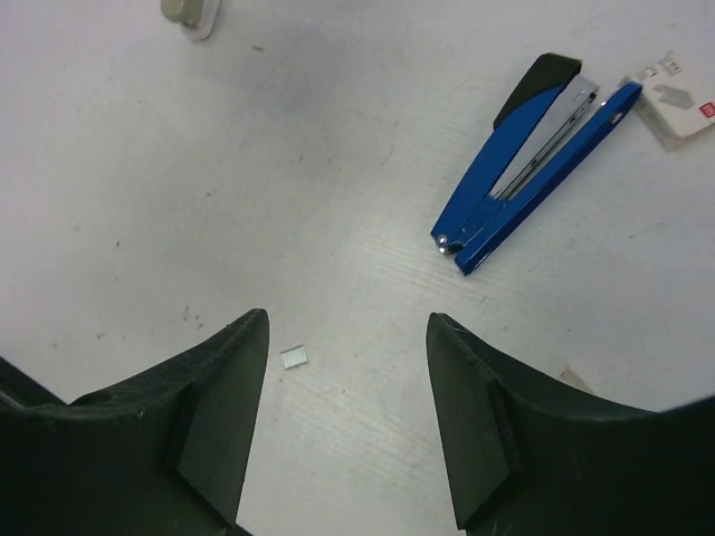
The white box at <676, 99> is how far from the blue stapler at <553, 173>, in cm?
roughly 8.6 centimetres

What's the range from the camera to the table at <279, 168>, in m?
roughly 0.349 metres

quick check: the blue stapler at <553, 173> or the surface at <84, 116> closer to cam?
the blue stapler at <553, 173>

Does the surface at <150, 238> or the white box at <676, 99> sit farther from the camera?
the surface at <150, 238>

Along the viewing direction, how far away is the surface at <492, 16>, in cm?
roughly 31.7 centimetres

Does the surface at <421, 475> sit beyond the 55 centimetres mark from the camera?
no

